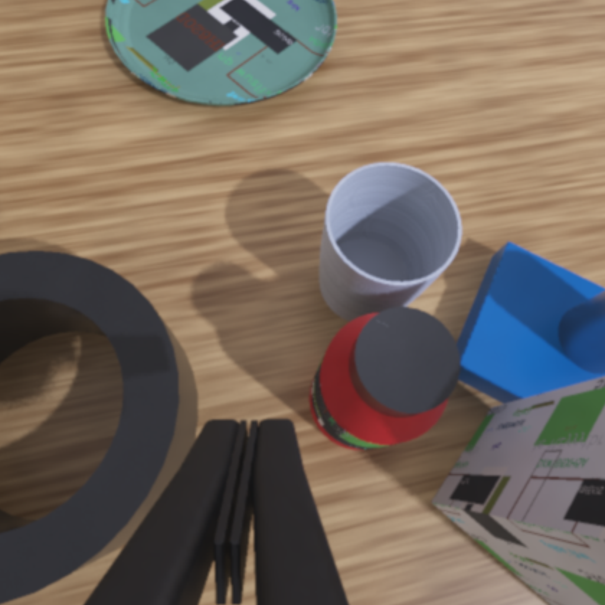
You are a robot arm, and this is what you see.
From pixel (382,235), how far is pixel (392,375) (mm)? 116 millimetres.
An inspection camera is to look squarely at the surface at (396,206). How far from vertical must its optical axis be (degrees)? 88 degrees.
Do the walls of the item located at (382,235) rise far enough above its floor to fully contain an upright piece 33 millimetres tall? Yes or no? Yes.
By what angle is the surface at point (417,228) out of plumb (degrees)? 3 degrees.
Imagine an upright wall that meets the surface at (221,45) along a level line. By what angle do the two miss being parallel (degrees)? 90 degrees.
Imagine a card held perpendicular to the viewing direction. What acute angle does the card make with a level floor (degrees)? 18 degrees.
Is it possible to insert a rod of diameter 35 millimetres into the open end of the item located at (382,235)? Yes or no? Yes.
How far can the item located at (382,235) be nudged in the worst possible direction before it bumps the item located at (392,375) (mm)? 10 millimetres.
